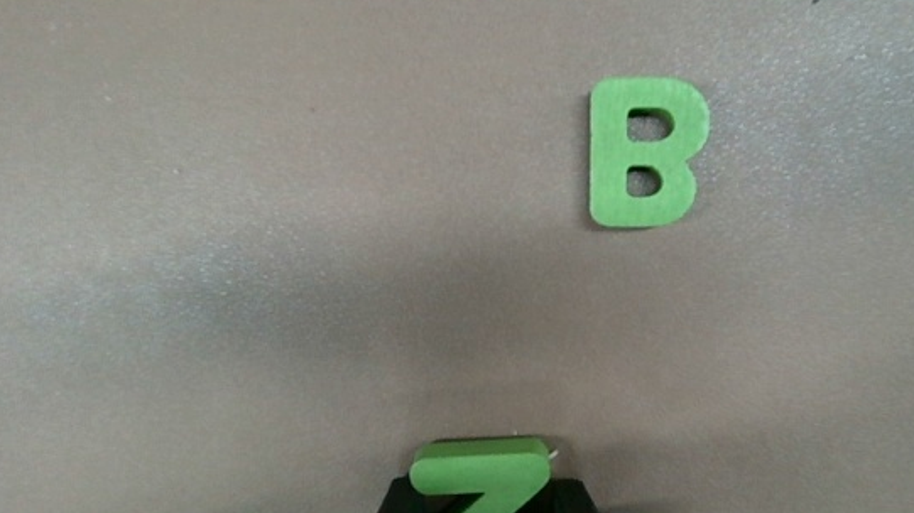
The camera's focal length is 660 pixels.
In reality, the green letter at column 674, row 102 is 22 millimeters wide.
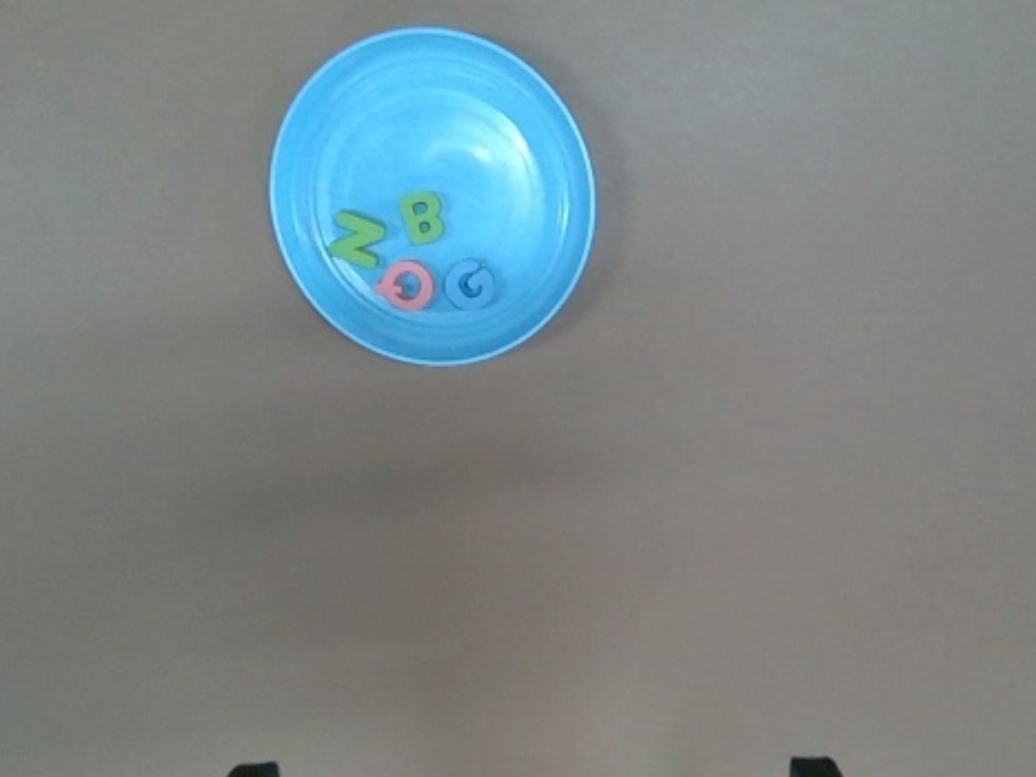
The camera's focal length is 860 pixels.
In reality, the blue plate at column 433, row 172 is 195 millimeters wide.
